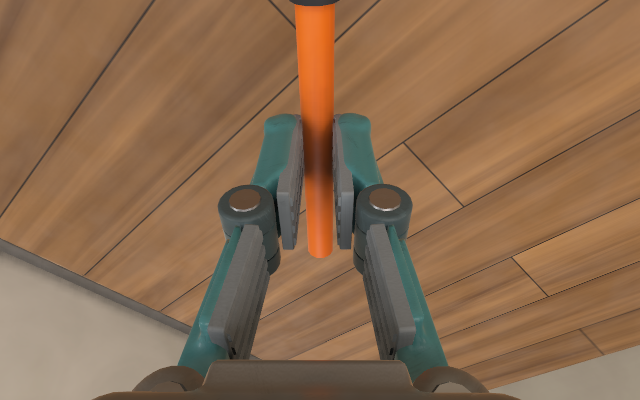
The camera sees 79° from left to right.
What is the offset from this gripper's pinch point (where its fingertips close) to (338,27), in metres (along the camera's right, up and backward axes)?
(0.012, 0.093, -0.099)

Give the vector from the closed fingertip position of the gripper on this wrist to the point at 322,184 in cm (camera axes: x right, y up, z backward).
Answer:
(0.2, -0.6, -1.6)

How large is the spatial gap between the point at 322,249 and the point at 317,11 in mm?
102

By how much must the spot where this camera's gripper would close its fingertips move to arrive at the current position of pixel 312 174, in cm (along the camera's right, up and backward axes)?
(-0.2, -0.2, -1.3)

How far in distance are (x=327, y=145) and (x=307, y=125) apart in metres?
0.011

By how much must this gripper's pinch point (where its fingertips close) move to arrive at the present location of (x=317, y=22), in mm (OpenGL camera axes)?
(0, 39, 24)

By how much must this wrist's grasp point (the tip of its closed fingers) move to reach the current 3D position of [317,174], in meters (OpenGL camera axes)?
(0.000, -0.002, -0.013)

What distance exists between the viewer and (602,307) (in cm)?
43.1

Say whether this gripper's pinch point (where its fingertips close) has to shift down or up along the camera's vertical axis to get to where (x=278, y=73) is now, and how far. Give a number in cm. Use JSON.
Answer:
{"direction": "up", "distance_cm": 7.1}

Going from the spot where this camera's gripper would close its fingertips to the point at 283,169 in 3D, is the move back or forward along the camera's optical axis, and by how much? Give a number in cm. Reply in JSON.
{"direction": "back", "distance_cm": 2.2}

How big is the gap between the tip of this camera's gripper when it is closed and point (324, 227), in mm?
41

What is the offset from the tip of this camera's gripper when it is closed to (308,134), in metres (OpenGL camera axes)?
(-0.003, 0.011, -0.002)

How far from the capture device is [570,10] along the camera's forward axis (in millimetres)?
227

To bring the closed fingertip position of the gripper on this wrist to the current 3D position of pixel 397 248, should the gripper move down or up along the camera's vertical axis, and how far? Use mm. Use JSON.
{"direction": "down", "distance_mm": 24}

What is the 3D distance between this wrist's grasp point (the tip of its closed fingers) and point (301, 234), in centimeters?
22.7

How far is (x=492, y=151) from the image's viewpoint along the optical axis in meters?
0.294

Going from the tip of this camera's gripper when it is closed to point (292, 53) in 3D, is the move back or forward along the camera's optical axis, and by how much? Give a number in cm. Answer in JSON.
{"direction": "forward", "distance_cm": 11.0}

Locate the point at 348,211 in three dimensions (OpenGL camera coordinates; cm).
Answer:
(0.8, -0.3, -11.1)

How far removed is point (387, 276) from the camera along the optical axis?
8.5 cm
